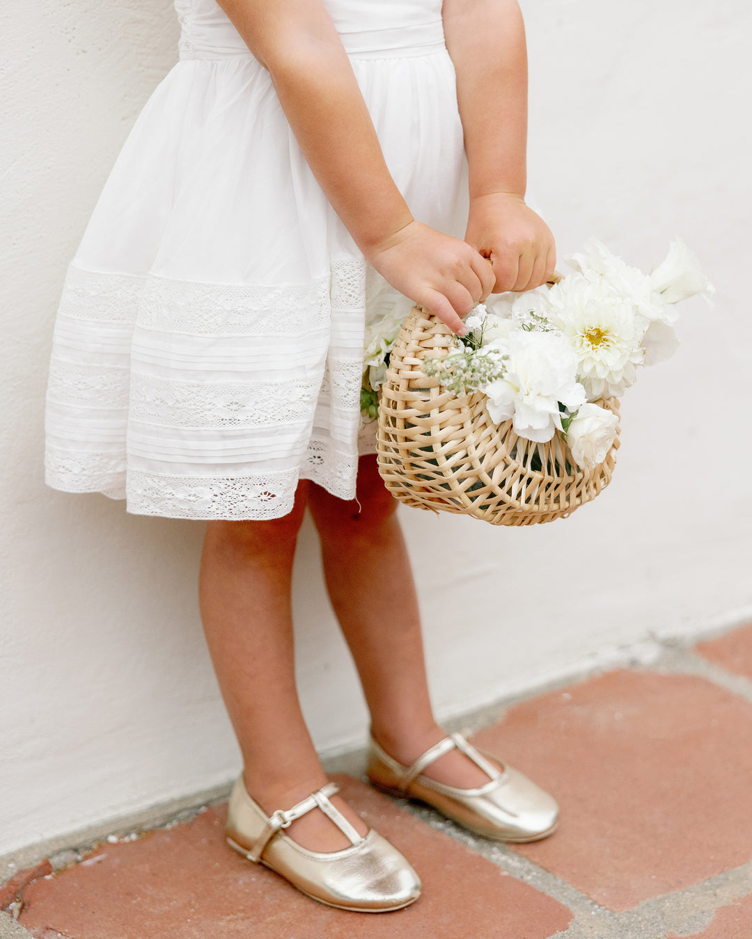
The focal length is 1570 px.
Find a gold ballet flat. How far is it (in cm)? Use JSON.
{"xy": [322, 871], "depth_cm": 129.5}
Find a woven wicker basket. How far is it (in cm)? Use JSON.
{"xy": [469, 445], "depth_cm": 115.5}
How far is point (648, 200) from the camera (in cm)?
166.1
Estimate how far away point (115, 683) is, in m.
1.443
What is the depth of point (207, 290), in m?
1.213
